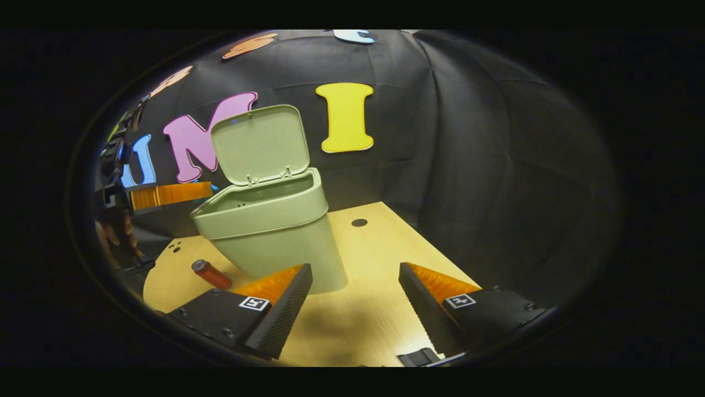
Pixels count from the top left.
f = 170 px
The spot at pixel x=250, y=239 and the pale wood-grain bench seen at x=379, y=242 sit about 348 mm from each other.
The spot at pixel x=399, y=189 and the spot at pixel x=264, y=312 sit about 678 mm from each other.
The spot at pixel x=458, y=305 and the spot at pixel x=309, y=322 sit about 299 mm from each other.
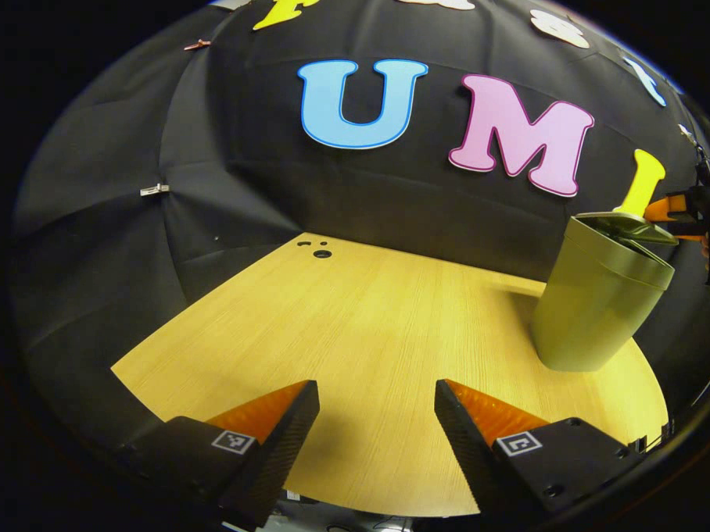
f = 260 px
The wooden table seen at x=364, y=322 and the olive-green bin seen at x=595, y=306 sit about 418 mm from each other.
The spot at pixel x=229, y=271 and the spot at pixel x=432, y=161 sit about 775 mm from each other.
The spot at pixel x=379, y=336 and the spot at pixel x=218, y=408 sit about 305 mm from each other.
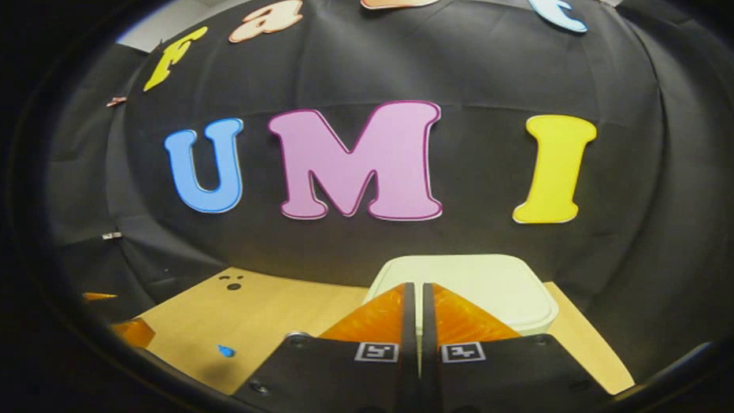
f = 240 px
The spot at pixel x=581, y=297 and the spot at pixel x=489, y=71 sit about 815 mm from each other.
The spot at pixel x=583, y=181 and the spot at pixel x=462, y=87 sit about 365 mm from each other.
The spot at pixel x=546, y=212 and the spot at pixel x=597, y=166 sit about 190 mm from each other.
